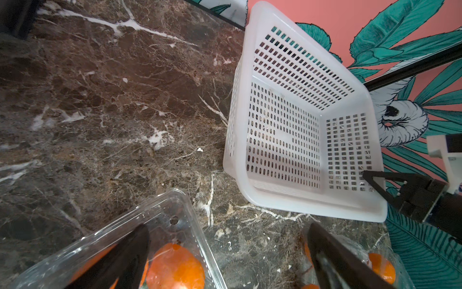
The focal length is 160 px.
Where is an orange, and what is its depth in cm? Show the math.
Position in the image: (175, 271)
Edge pixels: (150, 266), (202, 266)
Apparent span = 202 - 150 = 52 px
True span ~ 5.0 cm
Distance = focal length * true span / apparent span = 160 * 5.0 / 52 = 15.4 cm
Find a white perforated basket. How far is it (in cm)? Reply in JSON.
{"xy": [302, 135], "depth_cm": 38.8}
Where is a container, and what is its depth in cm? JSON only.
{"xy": [167, 215], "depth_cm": 21.3}
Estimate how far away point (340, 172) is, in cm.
37.2
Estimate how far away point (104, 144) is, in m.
0.194
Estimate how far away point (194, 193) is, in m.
0.236
